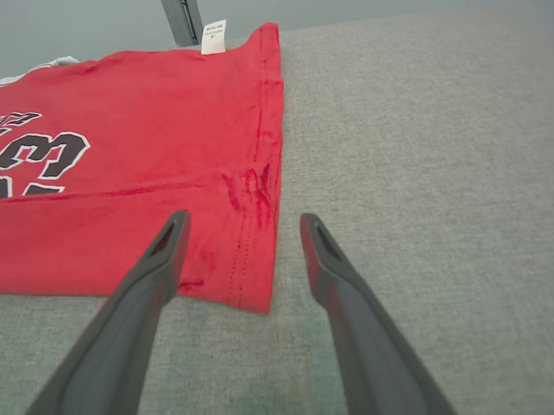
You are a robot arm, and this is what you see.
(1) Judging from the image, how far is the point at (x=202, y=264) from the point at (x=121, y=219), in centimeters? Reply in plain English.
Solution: Around 5.7 centimeters.
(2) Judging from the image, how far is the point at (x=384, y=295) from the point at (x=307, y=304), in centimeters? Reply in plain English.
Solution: Around 3.4 centimeters.
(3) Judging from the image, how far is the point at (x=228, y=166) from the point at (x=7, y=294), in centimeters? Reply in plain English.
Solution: Around 13.9 centimeters.
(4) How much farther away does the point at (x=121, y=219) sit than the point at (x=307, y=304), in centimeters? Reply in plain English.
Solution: That's about 2.4 centimeters.
